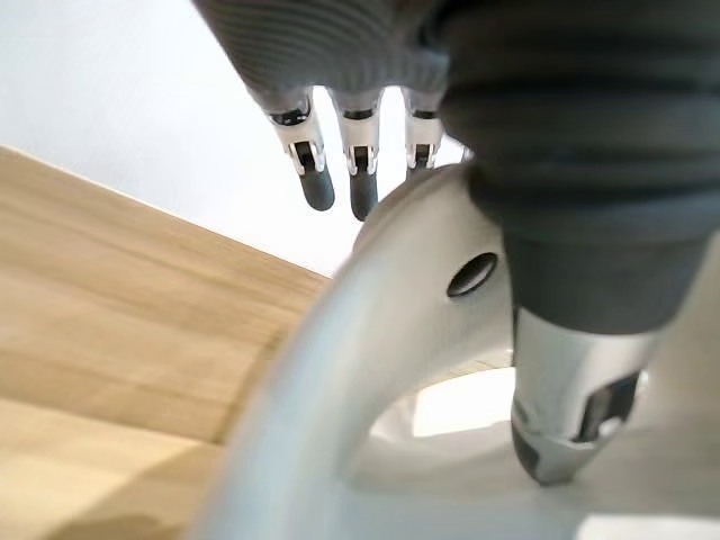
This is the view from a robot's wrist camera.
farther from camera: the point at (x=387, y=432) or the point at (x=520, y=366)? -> The point at (x=387, y=432).
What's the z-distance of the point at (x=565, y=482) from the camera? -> 88 millimetres.
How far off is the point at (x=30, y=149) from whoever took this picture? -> 116 millimetres.
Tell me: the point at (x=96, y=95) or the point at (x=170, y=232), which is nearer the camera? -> The point at (x=170, y=232).
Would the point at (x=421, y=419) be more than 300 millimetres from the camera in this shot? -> No.
